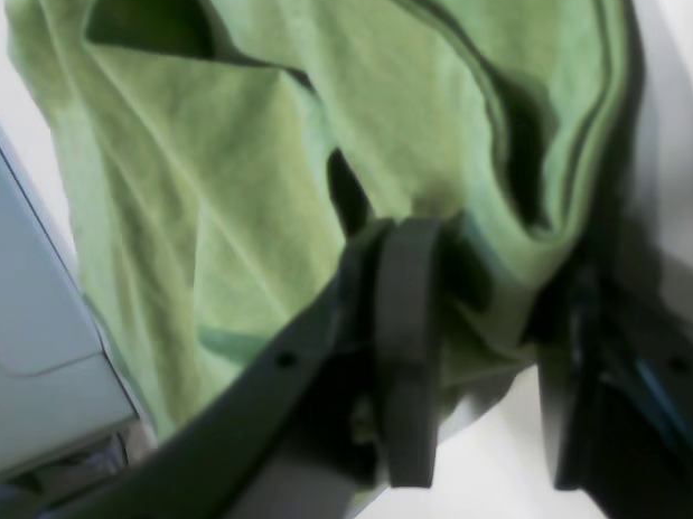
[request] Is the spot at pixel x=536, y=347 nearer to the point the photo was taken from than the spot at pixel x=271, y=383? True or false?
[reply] False.
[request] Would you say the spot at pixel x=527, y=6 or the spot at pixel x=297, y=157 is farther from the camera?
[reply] spot at pixel x=297, y=157
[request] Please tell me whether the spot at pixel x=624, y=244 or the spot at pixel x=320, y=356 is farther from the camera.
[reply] spot at pixel x=624, y=244
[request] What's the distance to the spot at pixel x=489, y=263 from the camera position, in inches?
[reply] 3.7
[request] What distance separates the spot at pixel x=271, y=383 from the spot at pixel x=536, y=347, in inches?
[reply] 1.8
